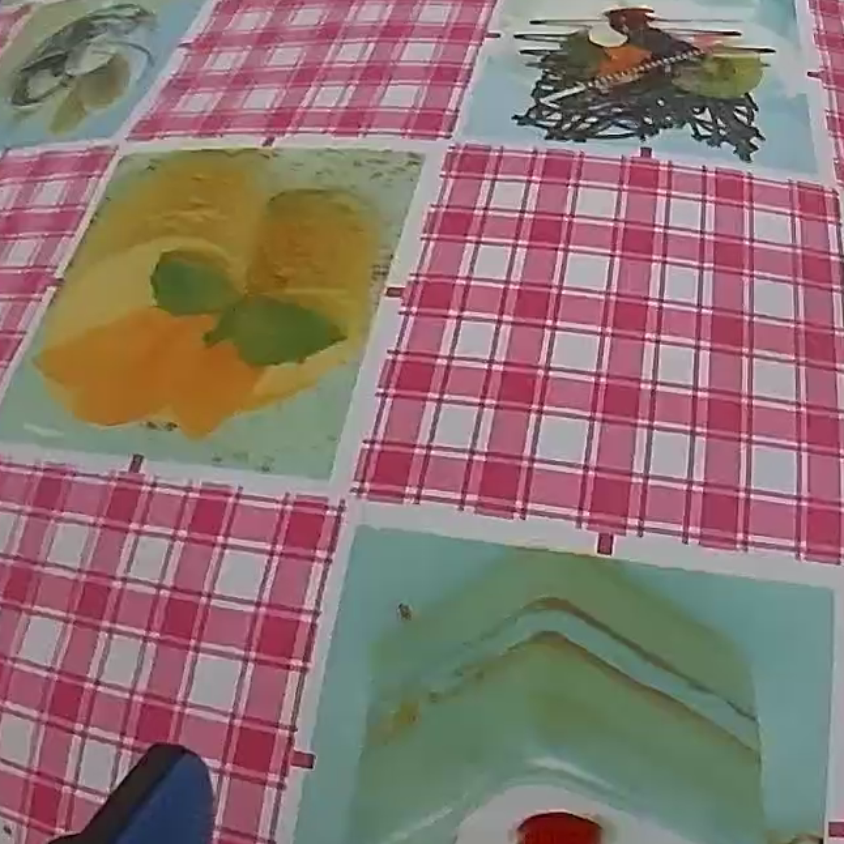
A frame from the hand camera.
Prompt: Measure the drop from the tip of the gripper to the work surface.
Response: Approximately 3.9 cm.

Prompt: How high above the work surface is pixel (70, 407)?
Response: Approximately 0.0 cm.

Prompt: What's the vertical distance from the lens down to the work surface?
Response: Approximately 17.3 cm.

